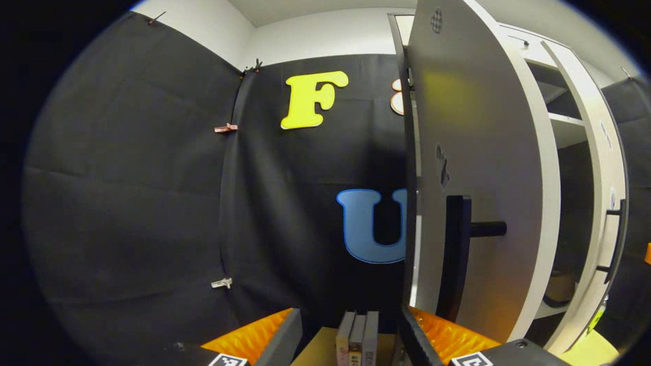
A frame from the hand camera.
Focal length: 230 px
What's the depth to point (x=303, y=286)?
~84 cm
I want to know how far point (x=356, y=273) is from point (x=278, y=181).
~53 cm
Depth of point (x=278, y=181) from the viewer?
~90 cm
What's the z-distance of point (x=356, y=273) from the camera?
~81 cm
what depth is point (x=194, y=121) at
~72 cm
